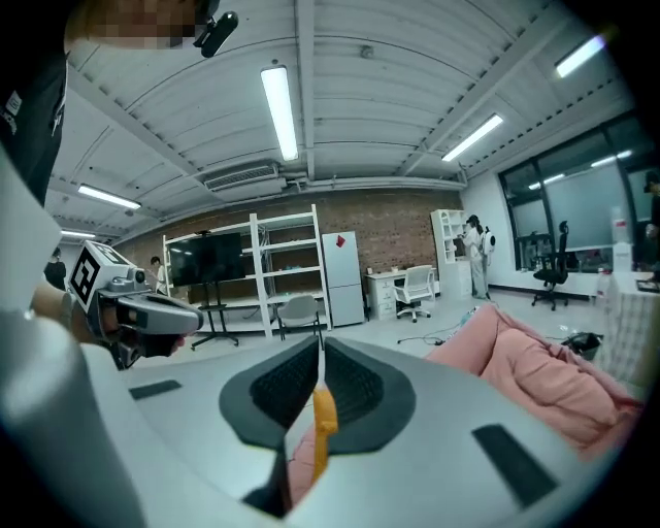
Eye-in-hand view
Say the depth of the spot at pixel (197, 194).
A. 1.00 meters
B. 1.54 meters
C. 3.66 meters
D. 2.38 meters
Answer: D
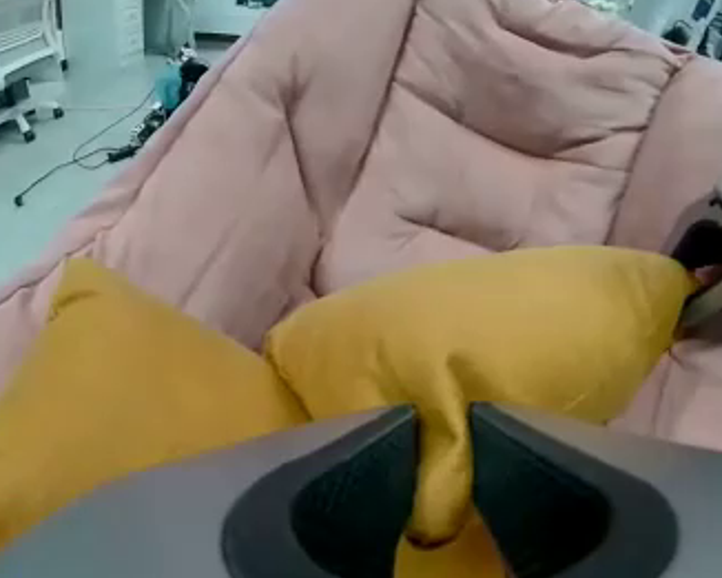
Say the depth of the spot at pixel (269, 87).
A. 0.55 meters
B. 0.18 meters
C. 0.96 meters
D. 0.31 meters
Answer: D
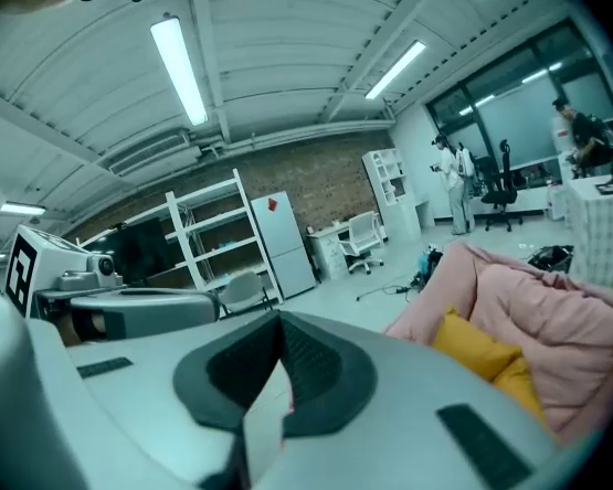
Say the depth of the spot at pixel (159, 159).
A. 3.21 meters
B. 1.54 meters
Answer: B
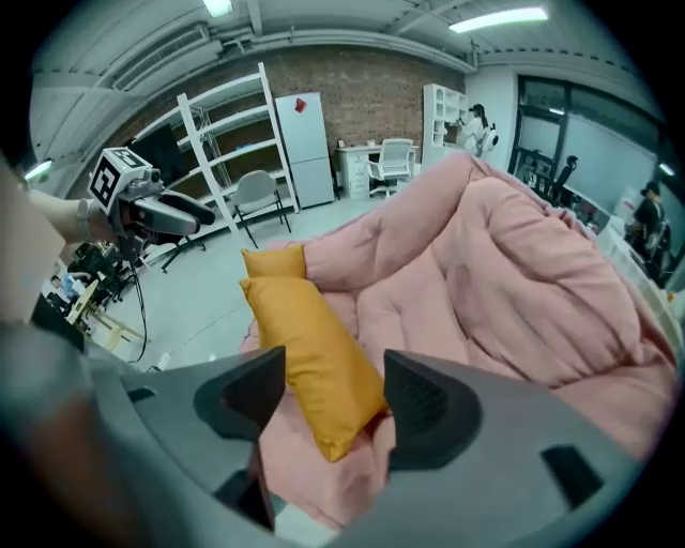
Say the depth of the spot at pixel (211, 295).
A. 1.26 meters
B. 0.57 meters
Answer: A
